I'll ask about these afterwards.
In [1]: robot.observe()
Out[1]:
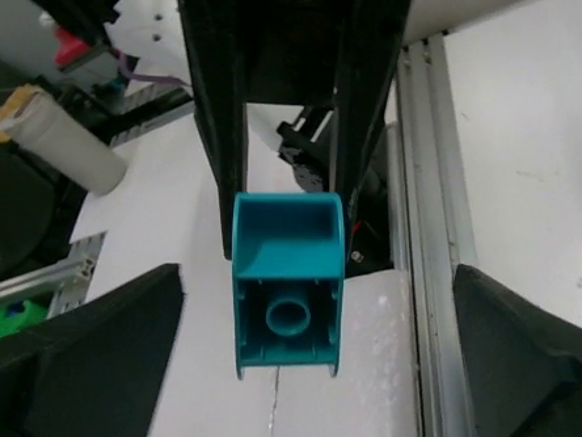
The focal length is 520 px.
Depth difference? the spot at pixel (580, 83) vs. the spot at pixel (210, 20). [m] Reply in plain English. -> About 0.35 meters.
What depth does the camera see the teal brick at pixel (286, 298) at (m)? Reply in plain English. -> I'd say 0.15 meters.
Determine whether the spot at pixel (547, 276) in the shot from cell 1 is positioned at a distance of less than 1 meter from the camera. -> Yep
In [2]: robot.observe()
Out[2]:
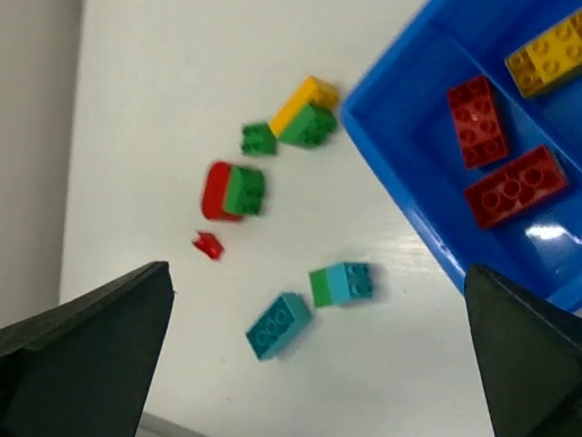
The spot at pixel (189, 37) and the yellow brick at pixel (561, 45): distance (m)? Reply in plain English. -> My estimate is 0.46 meters.
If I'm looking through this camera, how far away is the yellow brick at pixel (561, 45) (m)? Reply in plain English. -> Roughly 0.32 meters from the viewpoint.
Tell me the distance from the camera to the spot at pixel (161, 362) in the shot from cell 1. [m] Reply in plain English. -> Approximately 0.14 meters.
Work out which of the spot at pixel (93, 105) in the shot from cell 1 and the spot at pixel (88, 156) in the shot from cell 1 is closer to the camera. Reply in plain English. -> The spot at pixel (88, 156) in the shot from cell 1, I think.
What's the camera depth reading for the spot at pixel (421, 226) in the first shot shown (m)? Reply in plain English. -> The camera is 0.53 meters from the spot at pixel (421, 226) in the first shot shown.
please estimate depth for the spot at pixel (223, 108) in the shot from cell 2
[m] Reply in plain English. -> Maybe 0.59 meters.
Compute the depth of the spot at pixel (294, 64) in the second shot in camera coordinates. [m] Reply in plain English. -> The camera is 0.52 meters from the spot at pixel (294, 64) in the second shot.
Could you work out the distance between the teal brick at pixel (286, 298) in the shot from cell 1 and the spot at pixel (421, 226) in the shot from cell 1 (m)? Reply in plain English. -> That's roughly 0.41 meters.
